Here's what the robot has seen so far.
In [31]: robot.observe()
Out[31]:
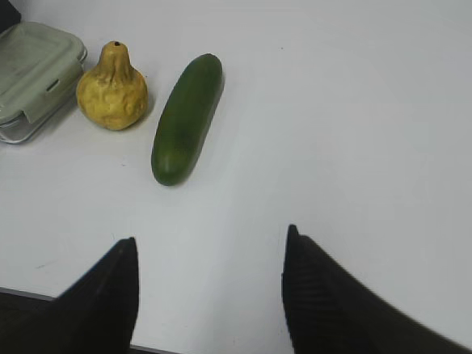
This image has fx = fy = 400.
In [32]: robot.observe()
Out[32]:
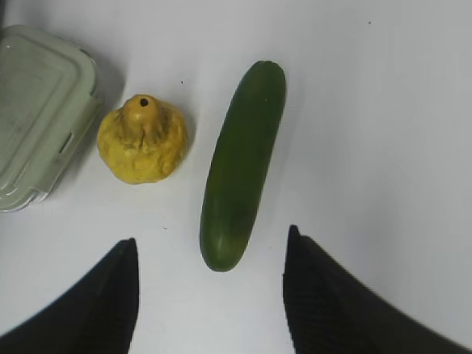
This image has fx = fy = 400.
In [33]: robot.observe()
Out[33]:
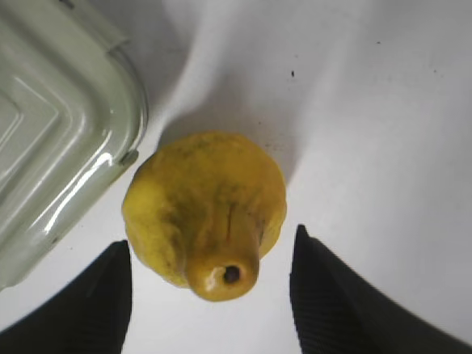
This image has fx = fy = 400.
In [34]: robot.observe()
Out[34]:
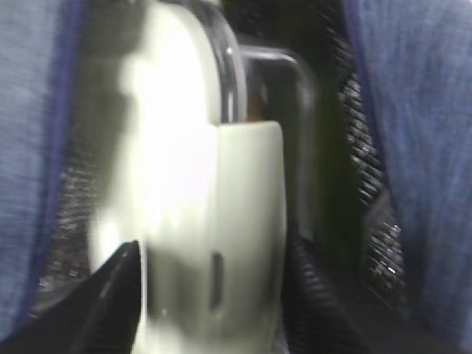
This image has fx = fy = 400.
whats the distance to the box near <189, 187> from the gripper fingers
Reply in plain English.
3.1 cm, roughly.
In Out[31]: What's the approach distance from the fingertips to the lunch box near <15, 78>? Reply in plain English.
31.1 cm.
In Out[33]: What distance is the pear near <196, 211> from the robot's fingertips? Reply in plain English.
It's 2.6 cm.
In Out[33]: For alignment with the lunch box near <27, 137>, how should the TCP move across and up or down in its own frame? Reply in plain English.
Move the gripper 6.6 cm to the left and 2.7 cm up.
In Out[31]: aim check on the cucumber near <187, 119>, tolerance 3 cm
no
